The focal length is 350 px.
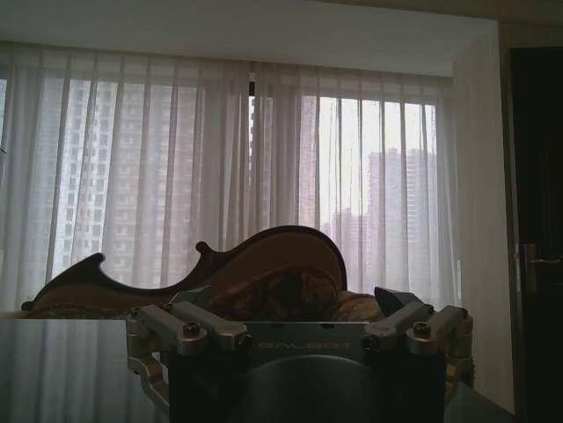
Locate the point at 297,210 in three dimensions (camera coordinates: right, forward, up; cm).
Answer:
(15.6, 257.0, 2.0)

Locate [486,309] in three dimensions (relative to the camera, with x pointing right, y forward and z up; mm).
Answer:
(1163, 1885, -537)

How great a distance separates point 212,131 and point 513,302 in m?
2.134

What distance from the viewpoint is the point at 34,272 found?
2.302 meters

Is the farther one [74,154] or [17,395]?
[74,154]

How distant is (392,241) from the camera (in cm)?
259.5

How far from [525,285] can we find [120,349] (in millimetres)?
1821

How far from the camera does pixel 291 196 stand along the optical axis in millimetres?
2578

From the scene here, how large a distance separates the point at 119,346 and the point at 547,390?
196.5 cm

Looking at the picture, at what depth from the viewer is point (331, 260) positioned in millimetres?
1880

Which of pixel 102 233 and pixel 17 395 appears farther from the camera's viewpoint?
pixel 102 233

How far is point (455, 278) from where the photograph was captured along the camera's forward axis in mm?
2662

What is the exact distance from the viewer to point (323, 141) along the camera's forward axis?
2.654 m

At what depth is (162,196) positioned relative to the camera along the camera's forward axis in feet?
8.043

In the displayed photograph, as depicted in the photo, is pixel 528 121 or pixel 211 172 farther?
pixel 211 172

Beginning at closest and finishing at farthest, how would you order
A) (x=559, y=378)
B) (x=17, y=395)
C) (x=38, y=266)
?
(x=17, y=395), (x=559, y=378), (x=38, y=266)

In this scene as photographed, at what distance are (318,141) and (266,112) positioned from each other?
448mm

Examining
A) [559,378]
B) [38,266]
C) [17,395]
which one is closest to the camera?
[17,395]

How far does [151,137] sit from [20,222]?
1053 mm

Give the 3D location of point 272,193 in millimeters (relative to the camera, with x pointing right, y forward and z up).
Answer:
(-34, 2562, 144)

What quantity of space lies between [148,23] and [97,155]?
0.971 metres

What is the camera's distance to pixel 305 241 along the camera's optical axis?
74.61 inches

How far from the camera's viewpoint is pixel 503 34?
73.27 inches
